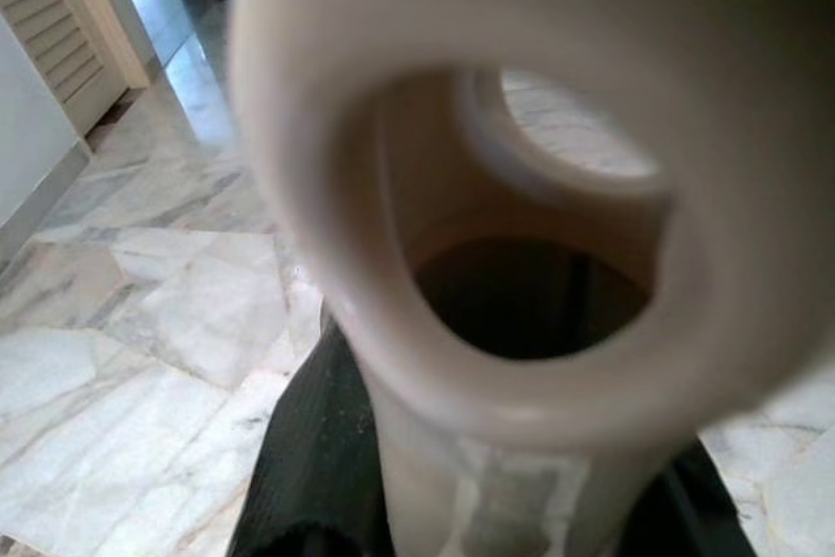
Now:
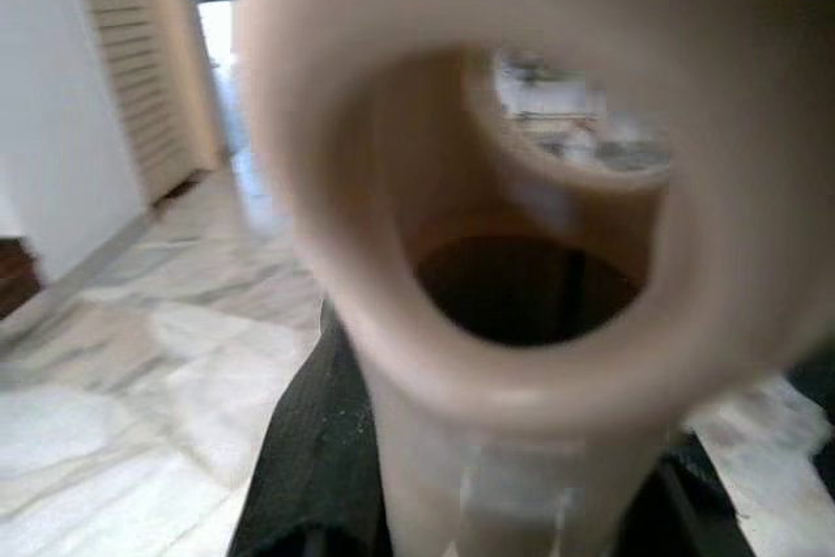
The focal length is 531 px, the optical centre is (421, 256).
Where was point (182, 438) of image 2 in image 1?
[172, 354]
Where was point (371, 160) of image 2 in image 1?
moved
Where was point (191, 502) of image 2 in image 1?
[194, 409]
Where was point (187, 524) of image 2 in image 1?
[195, 429]
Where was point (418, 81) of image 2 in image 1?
moved
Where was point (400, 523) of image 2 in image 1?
moved
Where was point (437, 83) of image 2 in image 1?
moved
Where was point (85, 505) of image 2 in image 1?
[91, 430]
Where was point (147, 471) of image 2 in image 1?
[144, 390]
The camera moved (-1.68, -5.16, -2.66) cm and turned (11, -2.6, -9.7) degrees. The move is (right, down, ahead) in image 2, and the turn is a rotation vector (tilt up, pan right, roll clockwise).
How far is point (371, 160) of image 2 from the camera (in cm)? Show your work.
Same point in image 1: it moved, so can't triangulate
Depth ≈ 6.3 cm
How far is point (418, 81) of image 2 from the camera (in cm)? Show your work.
Same point in image 1: it moved, so can't triangulate
Depth ≈ 6.2 cm
